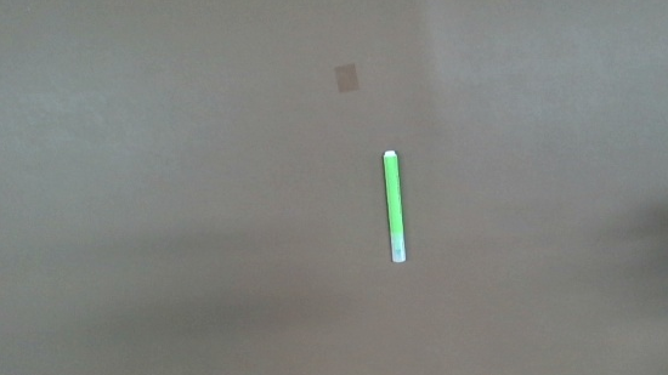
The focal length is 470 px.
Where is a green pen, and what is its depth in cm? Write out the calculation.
Pixel: (389, 159)
Edges: (389, 150), (399, 260)
Apparent span = sqrt((399 - 389)^2 + (260 - 150)^2) = 110 px
Physical span: about 13.3 cm
Distance from the camera = focal length * physical span / apparent span = 470 * 13.3 / 110 = 56.8 cm
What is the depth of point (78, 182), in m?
0.56
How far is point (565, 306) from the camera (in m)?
0.58
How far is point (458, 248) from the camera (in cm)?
57.3
